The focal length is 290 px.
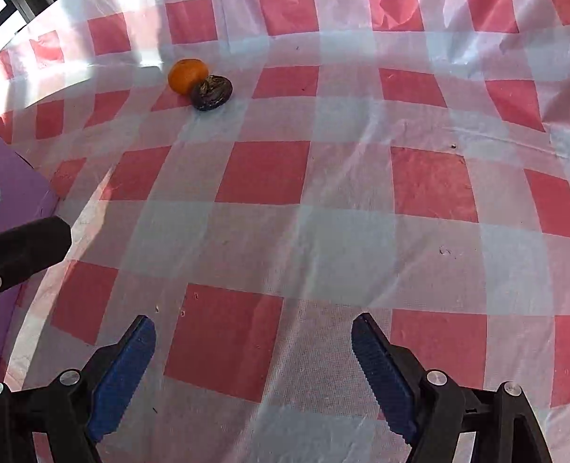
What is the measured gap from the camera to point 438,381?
0.228 feet

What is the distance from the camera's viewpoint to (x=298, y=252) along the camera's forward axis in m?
0.160

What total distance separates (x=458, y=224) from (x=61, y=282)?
0.284 m

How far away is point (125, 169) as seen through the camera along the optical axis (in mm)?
222

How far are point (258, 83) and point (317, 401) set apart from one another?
10.14 inches

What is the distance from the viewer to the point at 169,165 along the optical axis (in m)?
0.213

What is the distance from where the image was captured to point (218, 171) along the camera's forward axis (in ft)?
0.655

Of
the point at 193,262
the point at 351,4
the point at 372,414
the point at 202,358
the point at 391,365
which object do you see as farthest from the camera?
the point at 351,4

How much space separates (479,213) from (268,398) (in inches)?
6.42

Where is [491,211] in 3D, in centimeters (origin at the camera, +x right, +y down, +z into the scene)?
(13.4, -1.4, 15.4)

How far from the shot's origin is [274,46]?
0.891 feet

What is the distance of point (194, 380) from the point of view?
0.132m

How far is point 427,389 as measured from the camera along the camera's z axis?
68 millimetres

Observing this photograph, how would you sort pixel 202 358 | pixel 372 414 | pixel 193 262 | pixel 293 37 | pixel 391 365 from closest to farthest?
pixel 391 365 < pixel 372 414 < pixel 202 358 < pixel 193 262 < pixel 293 37

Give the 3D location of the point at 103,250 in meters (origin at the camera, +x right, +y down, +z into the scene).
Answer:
(-0.133, 0.013, 0.183)

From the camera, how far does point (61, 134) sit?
0.295 metres

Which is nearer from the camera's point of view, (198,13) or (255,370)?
(255,370)

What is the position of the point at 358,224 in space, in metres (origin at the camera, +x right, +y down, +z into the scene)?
(0.042, -0.004, 0.163)

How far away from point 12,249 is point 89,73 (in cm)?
35.4

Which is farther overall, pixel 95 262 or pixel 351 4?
pixel 351 4

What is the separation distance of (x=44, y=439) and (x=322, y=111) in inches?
13.17

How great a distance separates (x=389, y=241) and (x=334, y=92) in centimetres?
14.2

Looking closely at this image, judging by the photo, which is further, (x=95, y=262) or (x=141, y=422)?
(x=95, y=262)
